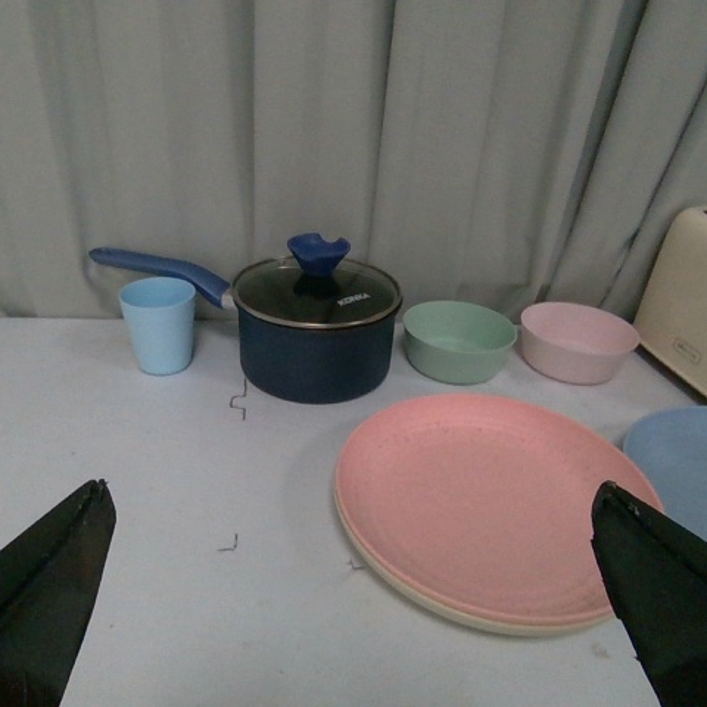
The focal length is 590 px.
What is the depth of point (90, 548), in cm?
9.1
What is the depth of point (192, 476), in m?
0.477
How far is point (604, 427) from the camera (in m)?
0.551
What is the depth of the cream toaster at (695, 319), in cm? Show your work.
Real size ≈ 18.8 cm
Edges: (695, 208), (695, 389)
Size in the image = 389 - 208 = 181 px
Distance = focal length × real size / size in the image = 590 × 18.8 / 181 = 61.3 cm
